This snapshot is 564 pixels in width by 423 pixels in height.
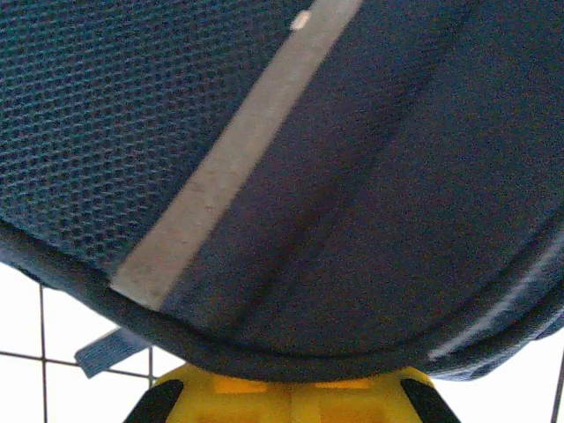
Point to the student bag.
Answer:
[397, 176]

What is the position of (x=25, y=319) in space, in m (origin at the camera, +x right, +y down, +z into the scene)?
(-0.221, 0.090, 0.296)

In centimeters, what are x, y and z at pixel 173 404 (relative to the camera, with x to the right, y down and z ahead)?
(-1.8, 3.1, 5.7)

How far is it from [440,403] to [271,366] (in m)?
0.030

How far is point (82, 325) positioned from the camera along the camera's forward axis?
288 mm

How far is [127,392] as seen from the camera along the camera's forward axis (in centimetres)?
29.1

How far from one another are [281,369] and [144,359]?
26.1 cm

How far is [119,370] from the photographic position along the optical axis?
28.8cm

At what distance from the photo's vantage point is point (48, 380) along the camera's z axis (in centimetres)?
30.1

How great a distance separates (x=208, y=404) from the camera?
59 millimetres

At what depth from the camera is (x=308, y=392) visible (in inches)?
2.35

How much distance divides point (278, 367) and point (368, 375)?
17 millimetres

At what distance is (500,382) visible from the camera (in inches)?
9.49

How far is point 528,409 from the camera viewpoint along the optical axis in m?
0.240
